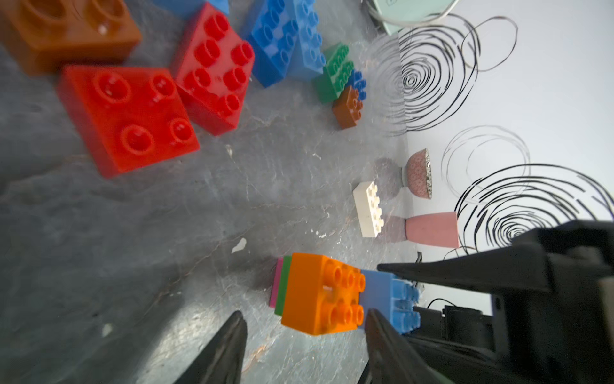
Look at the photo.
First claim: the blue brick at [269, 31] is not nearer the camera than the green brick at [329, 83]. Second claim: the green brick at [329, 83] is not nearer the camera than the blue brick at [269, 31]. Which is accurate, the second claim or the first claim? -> the second claim
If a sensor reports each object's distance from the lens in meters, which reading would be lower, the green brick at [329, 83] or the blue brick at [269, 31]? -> the blue brick
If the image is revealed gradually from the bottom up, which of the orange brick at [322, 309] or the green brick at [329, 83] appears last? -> the green brick
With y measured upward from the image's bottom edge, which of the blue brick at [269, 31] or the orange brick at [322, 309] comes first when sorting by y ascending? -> the orange brick
